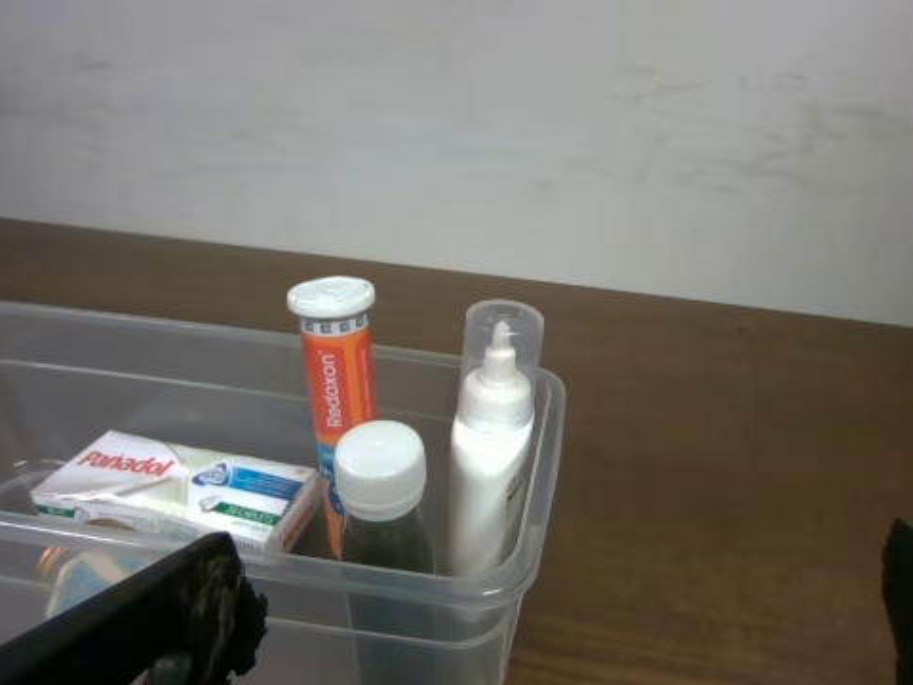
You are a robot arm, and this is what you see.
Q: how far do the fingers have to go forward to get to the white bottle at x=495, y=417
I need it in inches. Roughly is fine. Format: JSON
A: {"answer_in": 5}
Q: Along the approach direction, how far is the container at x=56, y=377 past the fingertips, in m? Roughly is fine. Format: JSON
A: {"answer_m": 0.21}
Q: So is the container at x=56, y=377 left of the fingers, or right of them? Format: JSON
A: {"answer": "left"}
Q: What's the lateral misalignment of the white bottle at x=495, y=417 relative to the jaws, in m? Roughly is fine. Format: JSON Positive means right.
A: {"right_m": -0.02}
